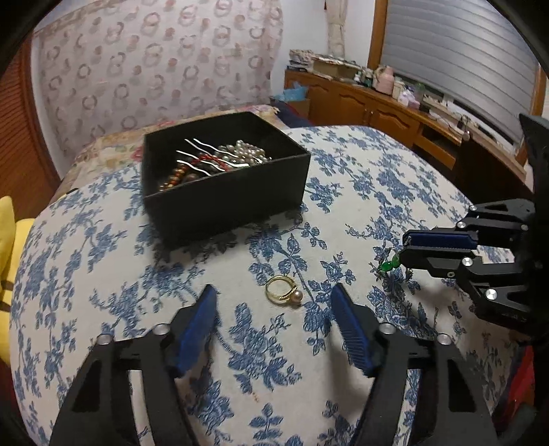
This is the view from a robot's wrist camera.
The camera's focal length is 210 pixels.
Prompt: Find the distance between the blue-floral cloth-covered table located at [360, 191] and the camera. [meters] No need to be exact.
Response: Estimated at 0.22 m.

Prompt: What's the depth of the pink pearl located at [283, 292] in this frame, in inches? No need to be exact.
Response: Close to 6 in.

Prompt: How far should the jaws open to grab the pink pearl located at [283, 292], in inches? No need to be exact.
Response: Just about 1 in.

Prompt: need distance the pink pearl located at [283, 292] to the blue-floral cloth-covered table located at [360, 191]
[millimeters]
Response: 150 mm

